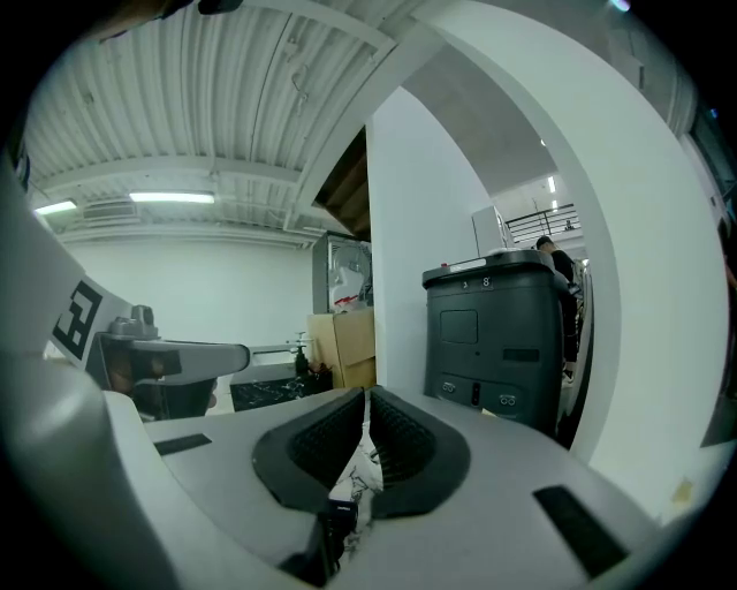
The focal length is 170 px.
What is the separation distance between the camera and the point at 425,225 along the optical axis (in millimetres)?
1117

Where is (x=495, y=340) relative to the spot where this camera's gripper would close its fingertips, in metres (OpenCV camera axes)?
(0.429, 0.085, 0.393)

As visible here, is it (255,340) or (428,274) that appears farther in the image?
(255,340)

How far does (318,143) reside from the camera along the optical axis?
1224 millimetres

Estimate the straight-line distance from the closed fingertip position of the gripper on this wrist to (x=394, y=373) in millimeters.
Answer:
812

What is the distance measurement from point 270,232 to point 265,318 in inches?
56.97

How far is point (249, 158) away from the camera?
135.1 centimetres

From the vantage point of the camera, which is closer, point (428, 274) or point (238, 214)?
point (428, 274)

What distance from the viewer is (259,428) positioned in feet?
0.17

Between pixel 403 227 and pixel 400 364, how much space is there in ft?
2.54

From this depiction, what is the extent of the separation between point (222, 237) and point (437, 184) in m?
3.13

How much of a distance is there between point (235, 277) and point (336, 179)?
2190 mm

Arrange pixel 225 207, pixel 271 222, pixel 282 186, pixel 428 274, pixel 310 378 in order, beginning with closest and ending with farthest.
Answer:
pixel 428 274, pixel 310 378, pixel 282 186, pixel 225 207, pixel 271 222

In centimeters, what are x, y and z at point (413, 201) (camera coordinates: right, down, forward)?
(30.3, -67.2, 107.8)

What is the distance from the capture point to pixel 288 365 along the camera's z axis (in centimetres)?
93.4

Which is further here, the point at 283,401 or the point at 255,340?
the point at 255,340

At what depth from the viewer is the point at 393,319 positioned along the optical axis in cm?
86.3

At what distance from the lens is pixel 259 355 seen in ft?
3.93

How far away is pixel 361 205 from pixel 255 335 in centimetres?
257.8

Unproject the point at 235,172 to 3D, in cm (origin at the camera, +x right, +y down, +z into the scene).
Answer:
(-140.6, -133.2, 130.5)

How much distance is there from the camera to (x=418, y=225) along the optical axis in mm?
1067

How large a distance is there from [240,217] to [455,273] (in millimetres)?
3222

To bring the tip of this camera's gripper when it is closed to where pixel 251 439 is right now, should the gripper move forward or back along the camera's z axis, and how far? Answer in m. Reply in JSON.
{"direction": "back", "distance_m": 0.063}

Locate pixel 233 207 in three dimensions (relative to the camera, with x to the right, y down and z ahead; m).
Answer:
(-2.063, -1.381, 2.048)

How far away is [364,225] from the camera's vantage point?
225.2 cm

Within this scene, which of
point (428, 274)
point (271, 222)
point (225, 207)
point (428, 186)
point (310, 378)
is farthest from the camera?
point (271, 222)

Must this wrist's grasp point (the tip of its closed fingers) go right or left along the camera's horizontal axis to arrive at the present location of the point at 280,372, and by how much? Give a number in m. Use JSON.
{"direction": "left", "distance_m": 0.456}
